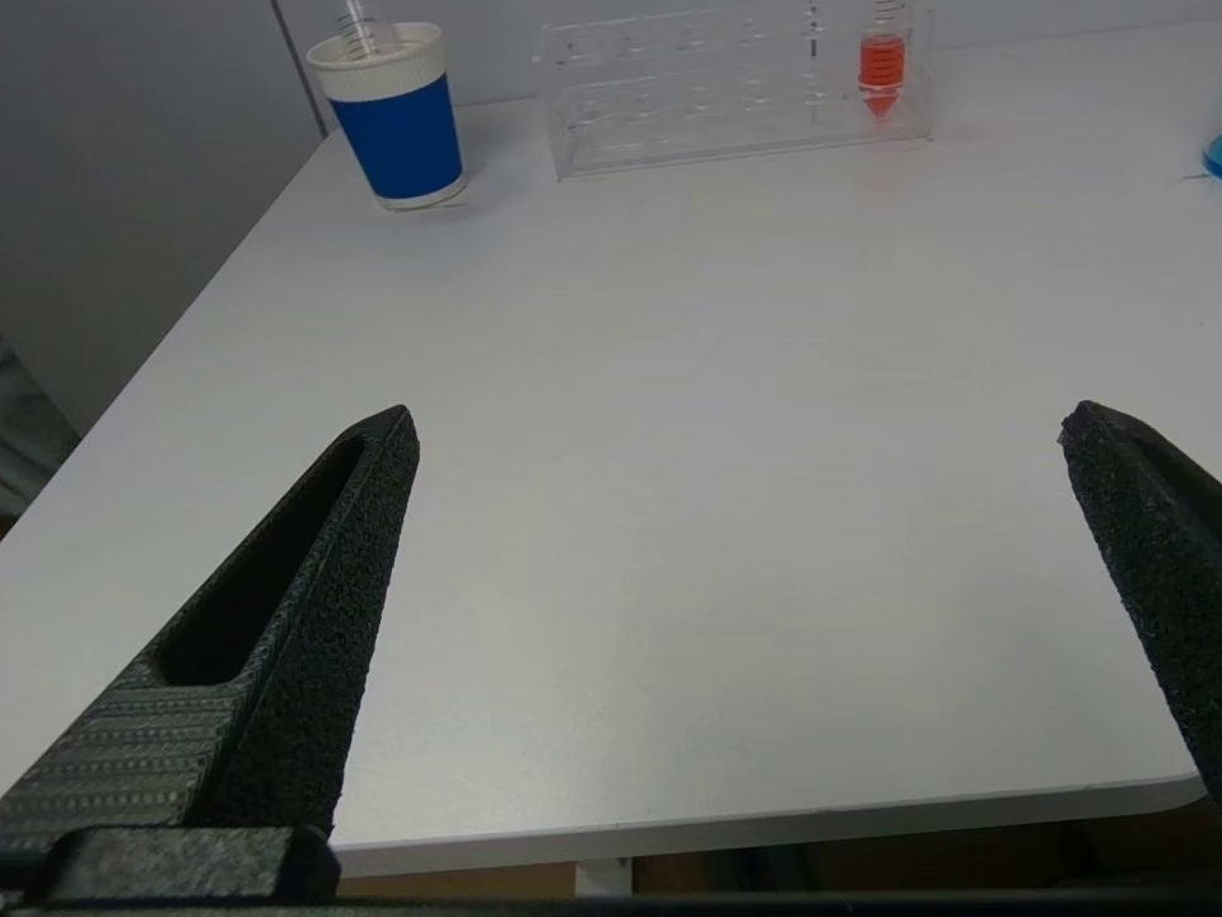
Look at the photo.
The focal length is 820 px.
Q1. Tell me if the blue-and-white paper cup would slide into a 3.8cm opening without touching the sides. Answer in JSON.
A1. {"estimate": false}

